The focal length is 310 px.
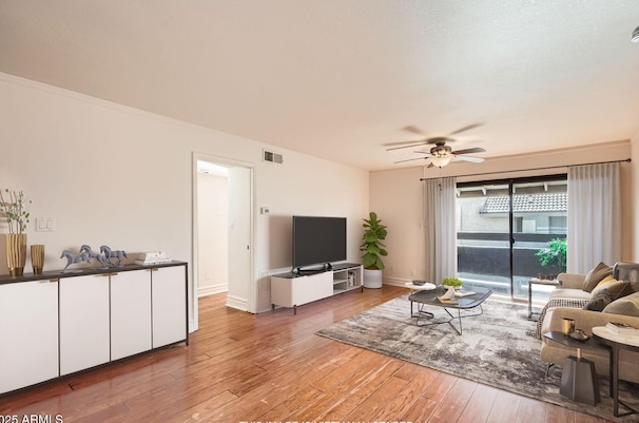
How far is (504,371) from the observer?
2.75 meters

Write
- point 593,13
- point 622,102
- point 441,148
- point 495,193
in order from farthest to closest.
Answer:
point 495,193, point 441,148, point 622,102, point 593,13

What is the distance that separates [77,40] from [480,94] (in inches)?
128

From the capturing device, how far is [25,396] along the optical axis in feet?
8.02

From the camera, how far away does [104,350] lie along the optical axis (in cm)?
284

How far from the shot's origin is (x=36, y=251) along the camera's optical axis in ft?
8.69

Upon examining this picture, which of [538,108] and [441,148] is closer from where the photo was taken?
[538,108]

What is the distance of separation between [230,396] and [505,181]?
5576 mm

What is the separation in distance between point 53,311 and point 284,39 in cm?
283

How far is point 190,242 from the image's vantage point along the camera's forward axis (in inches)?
153

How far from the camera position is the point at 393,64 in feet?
7.82

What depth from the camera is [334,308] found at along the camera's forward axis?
4.96 meters

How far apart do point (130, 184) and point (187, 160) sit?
0.73 m

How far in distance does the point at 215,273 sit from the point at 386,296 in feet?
11.0

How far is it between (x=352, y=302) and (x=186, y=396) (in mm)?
3330

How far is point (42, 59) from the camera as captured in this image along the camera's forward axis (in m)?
2.41

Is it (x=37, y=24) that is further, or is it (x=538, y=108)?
(x=538, y=108)

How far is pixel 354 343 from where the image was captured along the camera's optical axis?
3471 mm

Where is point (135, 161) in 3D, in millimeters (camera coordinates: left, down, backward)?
(2011, -540, -3427)

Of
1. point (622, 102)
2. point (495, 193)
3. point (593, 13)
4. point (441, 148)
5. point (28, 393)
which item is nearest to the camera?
point (593, 13)

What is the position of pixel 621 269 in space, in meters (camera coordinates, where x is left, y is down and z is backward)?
(-2.22, 0.43, -2.22)

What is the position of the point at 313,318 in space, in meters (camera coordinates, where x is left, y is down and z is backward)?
(0.08, 1.55, -4.46)

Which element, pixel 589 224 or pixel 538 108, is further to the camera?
pixel 589 224
